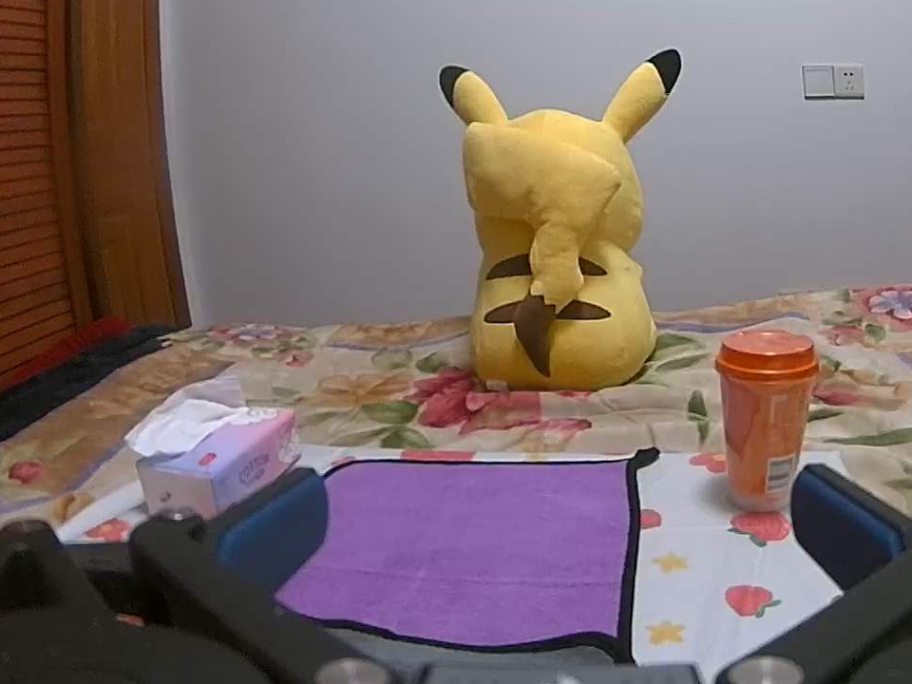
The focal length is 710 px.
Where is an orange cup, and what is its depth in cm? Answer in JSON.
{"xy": [768, 371], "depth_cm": 51.6}
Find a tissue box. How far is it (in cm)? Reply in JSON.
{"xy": [235, 462], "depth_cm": 56.9}
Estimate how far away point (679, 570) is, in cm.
47.8
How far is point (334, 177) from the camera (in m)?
1.969
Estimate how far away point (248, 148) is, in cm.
197.4
